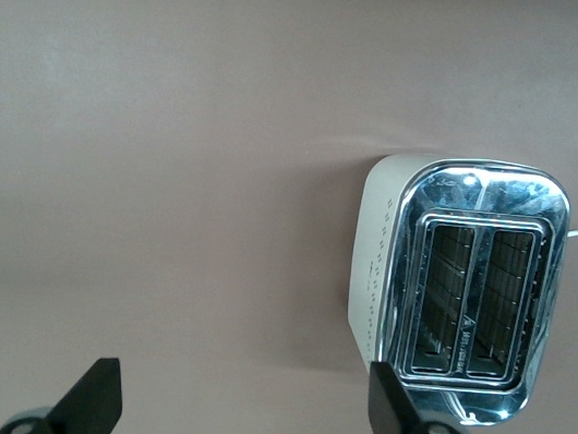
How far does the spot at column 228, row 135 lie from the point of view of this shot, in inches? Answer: about 20.6 in
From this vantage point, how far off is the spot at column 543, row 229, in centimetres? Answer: about 36.8 cm
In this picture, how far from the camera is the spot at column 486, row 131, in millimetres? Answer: about 530 mm
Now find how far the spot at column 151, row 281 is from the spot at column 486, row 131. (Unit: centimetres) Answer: about 47.1 cm
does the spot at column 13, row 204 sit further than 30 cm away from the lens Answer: yep
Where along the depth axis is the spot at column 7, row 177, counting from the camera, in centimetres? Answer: about 52.4 cm
